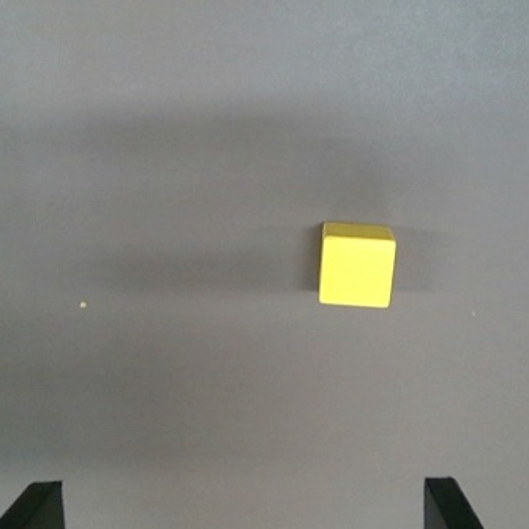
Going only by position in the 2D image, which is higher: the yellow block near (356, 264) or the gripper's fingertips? the yellow block near (356, 264)
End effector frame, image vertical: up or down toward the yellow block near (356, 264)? up
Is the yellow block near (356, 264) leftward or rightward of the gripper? right
